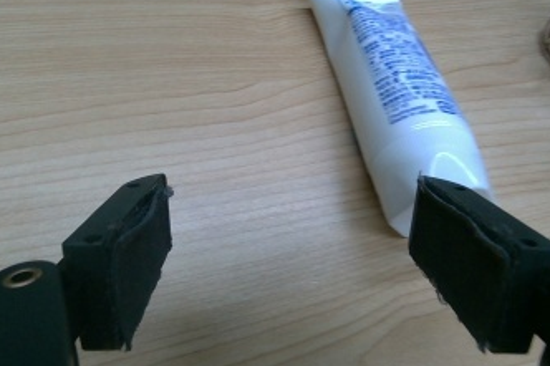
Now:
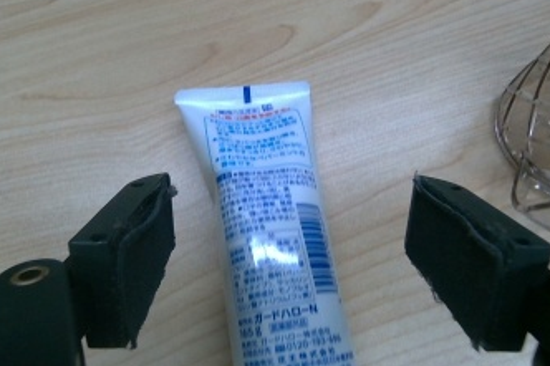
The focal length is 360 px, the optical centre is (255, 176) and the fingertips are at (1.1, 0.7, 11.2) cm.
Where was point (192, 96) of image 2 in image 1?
out of view
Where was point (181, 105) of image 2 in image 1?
out of view
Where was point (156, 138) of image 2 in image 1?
[277, 14]
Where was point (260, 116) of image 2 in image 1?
[367, 8]
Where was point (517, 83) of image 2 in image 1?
out of view
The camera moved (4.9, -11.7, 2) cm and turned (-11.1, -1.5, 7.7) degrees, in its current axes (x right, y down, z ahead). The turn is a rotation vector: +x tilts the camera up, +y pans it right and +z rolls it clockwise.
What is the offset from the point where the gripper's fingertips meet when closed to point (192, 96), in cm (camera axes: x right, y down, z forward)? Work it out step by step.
Match in image 1: out of view, so can't triangulate
Estimated depth ≈ 15.7 cm
Right of the camera = (x - centre x) · depth / focal length = (192 - 255) · 15.7 / 360 = -2.7 cm
Down from the camera = (y - centre y) · depth / focal length = (96 - 176) · 15.7 / 360 = -3.5 cm
Offset = (right, down, depth) - fingertips = (-2.7, -3.5, 15.7) - (1.1, 0.7, 11.2) = (-3.8, -4.2, 4.5) cm
Is that point where the fingertips would close? no
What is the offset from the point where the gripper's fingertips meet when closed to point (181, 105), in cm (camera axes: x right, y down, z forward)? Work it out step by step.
Match in image 1: out of view, so can't triangulate
Estimated depth ≈ 15.6 cm
Right of the camera = (x - centre x) · depth / focal length = (181 - 255) · 15.6 / 360 = -3.2 cm
Down from the camera = (y - centre y) · depth / focal length = (105 - 176) · 15.6 / 360 = -3.1 cm
Offset = (right, down, depth) - fingertips = (-3.2, -3.1, 15.6) - (1.1, 0.7, 11.2) = (-4.3, -3.8, 4.4) cm
Is that point where the fingertips would close? no
